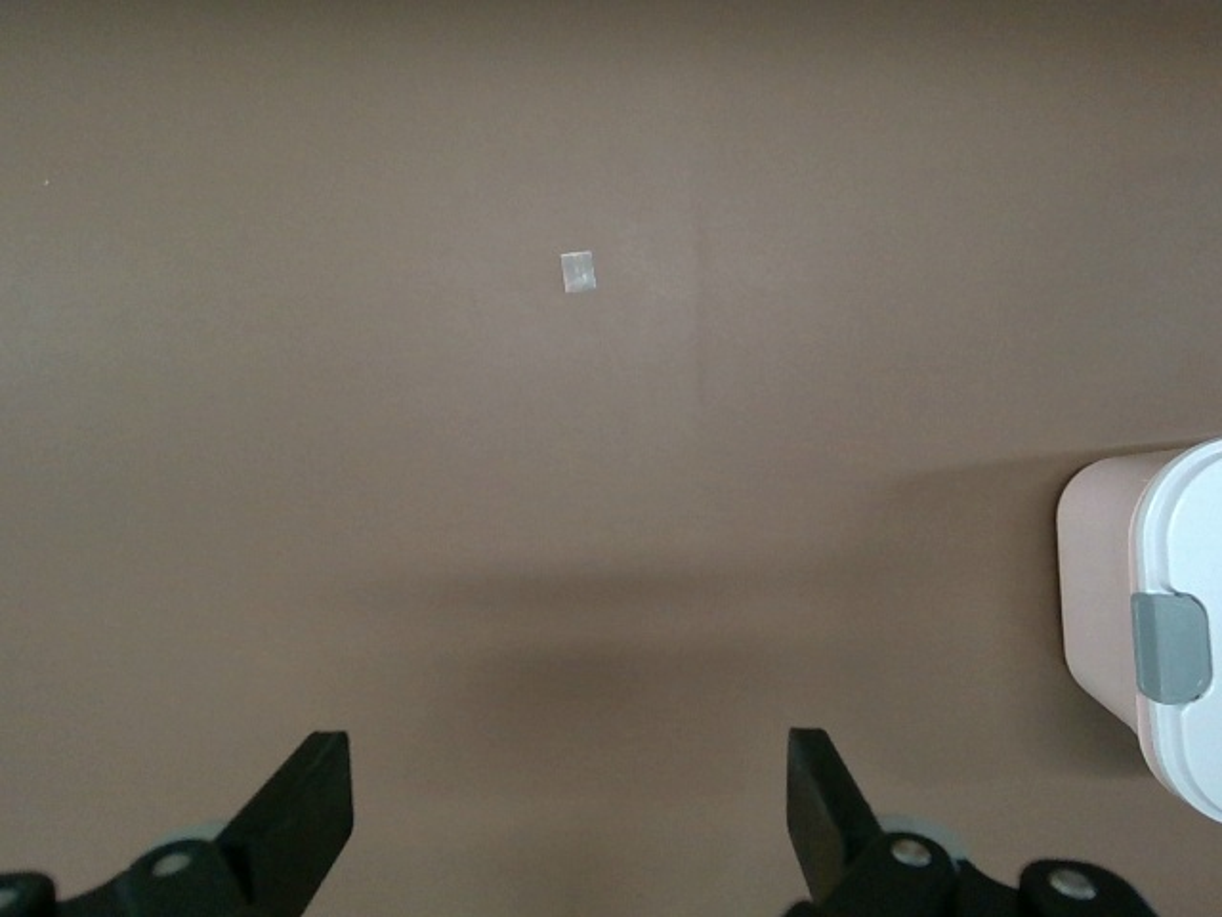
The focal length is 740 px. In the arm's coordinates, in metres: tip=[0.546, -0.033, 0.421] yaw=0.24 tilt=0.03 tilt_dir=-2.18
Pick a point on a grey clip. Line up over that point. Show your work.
Grey clip: at (1169, 621)
Going straight down, the gripper lands at: (617, 488)
Error right in the picture ≈ 0.323 m
Error up in the picture ≈ -0.064 m
Picture right, in the arm's axes = (cos(yaw), sin(yaw)) = (cos(0.24), sin(0.24)) = (0.971, 0.238)
Picture up, in the arm's axes = (-sin(yaw), cos(yaw)) = (-0.238, 0.971)
Move = error right · picture right + error up · picture up = 0.323 · (0.971, 0.238) + (-0.064) · (-0.238, 0.971) = (0.329, 0.015) m
Target = tip + move = (0.546, -0.033) + (0.329, 0.015) = (0.875, -0.018) m
Distance to move = √(0.329² + 0.015²) = 0.329 m
Lined up to begin with (within 0.02 m)? 0.329 ≥ 0.02, so no
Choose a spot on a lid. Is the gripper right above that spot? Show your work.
Lid: at (1177, 526)
Going straight down, the gripper lands at: (617, 488)
Error right in the picture ≈ 0.328 m
Error up in the picture ≈ -0.008 m
Picture right, in the arm's axes = (cos(yaw), sin(yaw)) = (cos(0.24), sin(0.24)) = (0.971, 0.238)
Picture up, in the arm's axes = (-sin(yaw), cos(yaw)) = (-0.238, 0.971)
Move = error right · picture right + error up · picture up = 0.328 · (0.971, 0.238) + (-0.008) · (-0.238, 0.971) = (0.320, 0.070) m
Target = tip + move = (0.546, -0.033) + (0.320, 0.070) = (0.866, 0.037) m
Distance to move = √(0.320² + 0.070²) = 0.328 m
Lined up (within 0.02 m)? 0.328 ≥ 0.02, so no
